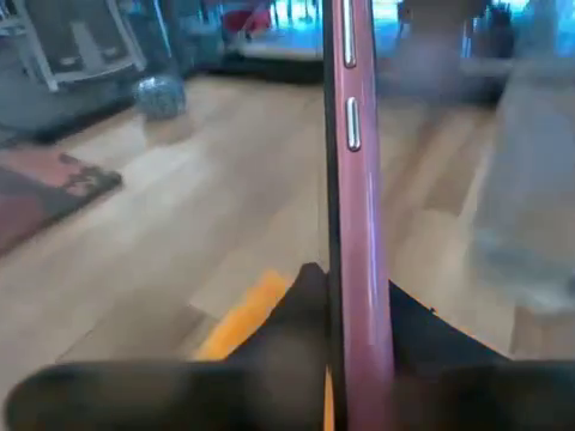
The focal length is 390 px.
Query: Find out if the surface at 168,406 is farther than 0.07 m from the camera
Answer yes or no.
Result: No.
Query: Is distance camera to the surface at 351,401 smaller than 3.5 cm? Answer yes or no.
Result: No.
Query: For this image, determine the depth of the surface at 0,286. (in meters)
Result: Close to 0.281 m.
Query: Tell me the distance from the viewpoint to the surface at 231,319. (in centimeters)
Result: Around 21.8 cm.
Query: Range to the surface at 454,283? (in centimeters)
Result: Around 24.4 cm.
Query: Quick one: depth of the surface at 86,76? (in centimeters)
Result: Roughly 250.9 cm from the viewpoint.
